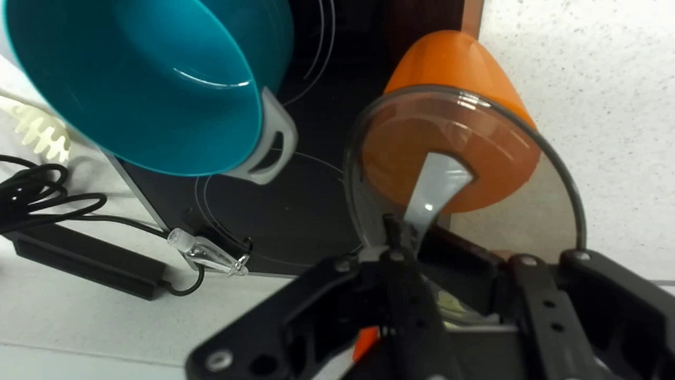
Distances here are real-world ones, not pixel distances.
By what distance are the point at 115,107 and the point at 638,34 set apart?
29.0 cm

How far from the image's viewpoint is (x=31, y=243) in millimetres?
451

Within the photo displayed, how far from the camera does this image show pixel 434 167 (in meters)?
0.158

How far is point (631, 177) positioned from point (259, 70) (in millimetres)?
273

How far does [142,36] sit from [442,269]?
8.78 inches

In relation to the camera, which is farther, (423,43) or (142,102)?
(142,102)

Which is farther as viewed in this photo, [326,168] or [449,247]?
[326,168]

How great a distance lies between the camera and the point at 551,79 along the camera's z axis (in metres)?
0.234

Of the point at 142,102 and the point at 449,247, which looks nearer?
the point at 449,247

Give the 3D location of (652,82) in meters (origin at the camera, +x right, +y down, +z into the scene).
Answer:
(0.183, -0.063, 0.226)

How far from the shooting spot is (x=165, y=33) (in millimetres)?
238

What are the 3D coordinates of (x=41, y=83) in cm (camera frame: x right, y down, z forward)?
(-14.2, -5.2, 18.5)

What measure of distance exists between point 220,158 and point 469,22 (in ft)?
0.510

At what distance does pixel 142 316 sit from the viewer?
50.8 cm

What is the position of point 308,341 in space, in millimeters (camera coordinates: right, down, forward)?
(-8, 40, 103)

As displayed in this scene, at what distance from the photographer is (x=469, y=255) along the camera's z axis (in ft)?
0.416

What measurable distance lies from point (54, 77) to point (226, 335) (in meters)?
0.176

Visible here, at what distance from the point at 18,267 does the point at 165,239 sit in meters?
0.320

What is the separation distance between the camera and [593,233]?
330mm

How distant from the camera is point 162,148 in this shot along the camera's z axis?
0.222 m

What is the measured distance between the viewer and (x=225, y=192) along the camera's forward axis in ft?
1.185

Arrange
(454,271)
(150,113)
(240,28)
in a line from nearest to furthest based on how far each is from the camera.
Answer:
(454,271) → (240,28) → (150,113)

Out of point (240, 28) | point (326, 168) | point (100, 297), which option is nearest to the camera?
point (240, 28)
